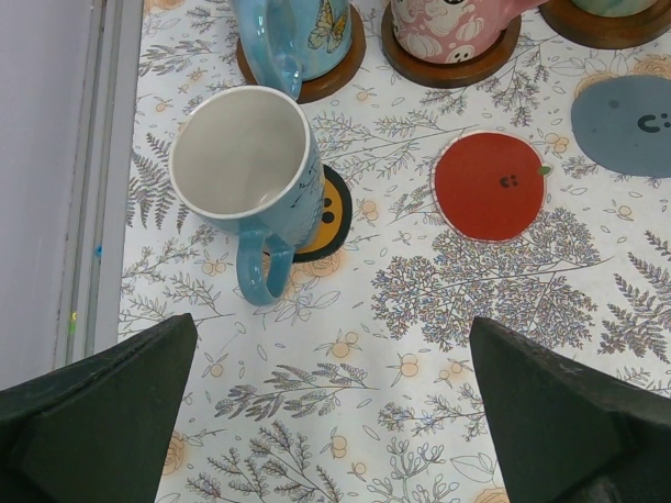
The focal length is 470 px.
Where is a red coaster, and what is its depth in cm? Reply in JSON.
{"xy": [488, 183], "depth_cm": 34.0}
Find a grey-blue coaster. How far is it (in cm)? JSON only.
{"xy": [637, 121], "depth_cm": 33.5}
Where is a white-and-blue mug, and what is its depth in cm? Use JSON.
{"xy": [246, 164], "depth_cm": 32.6}
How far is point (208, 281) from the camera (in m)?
0.35
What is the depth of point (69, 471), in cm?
8.1
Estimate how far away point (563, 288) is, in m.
0.31
